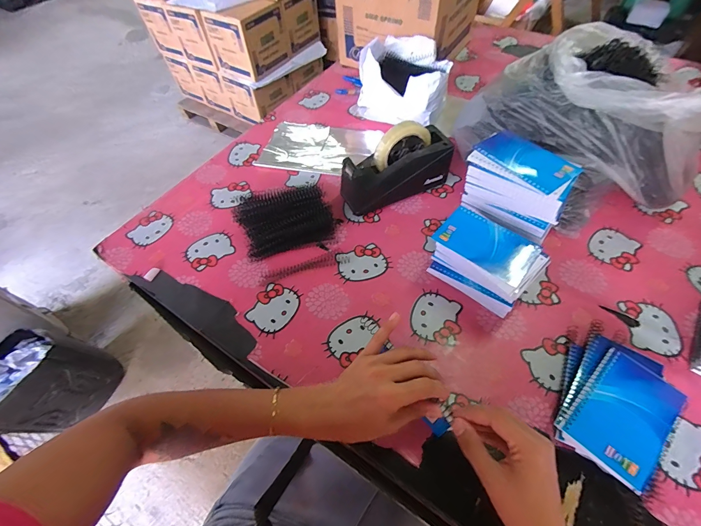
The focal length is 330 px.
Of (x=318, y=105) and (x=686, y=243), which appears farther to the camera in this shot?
(x=318, y=105)

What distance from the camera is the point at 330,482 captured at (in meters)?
0.587

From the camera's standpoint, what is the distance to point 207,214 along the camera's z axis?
65.9 cm

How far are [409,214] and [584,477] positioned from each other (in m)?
0.456

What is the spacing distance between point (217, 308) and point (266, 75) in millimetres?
2022

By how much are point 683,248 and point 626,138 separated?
222 mm

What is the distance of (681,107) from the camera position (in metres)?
0.374

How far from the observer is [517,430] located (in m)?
0.320

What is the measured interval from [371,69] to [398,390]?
27.18 inches

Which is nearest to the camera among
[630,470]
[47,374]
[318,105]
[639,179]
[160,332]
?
[630,470]

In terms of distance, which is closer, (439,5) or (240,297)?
(240,297)

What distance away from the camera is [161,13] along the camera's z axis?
2132 millimetres

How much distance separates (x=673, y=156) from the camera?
474 mm

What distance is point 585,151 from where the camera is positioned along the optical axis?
0.519m

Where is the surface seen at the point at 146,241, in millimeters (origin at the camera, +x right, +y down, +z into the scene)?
(-390, -41, 629)

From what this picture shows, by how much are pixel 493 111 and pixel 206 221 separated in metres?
0.567

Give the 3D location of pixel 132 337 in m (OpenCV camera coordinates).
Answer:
(-1.005, 0.343, 1.515)

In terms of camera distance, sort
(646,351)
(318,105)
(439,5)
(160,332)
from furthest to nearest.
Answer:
(160,332)
(318,105)
(439,5)
(646,351)

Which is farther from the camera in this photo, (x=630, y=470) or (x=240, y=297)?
(x=240, y=297)

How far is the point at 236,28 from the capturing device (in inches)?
71.29

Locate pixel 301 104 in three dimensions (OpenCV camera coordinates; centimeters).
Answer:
(-13.2, -42.7, 88.4)

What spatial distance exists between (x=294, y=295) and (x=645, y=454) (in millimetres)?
477

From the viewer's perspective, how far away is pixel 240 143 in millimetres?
798
